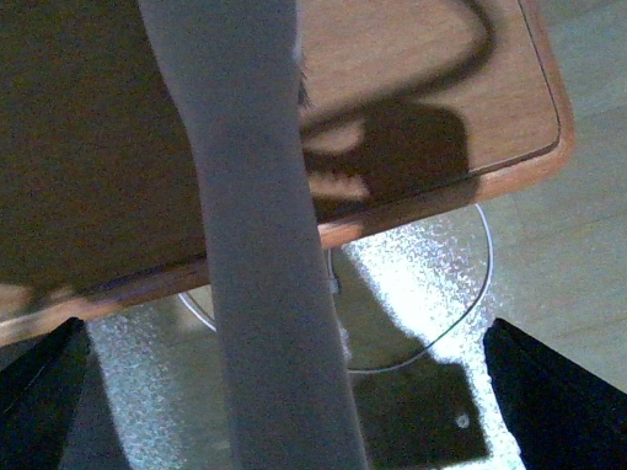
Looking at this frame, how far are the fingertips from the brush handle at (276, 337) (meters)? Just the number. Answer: 0.012
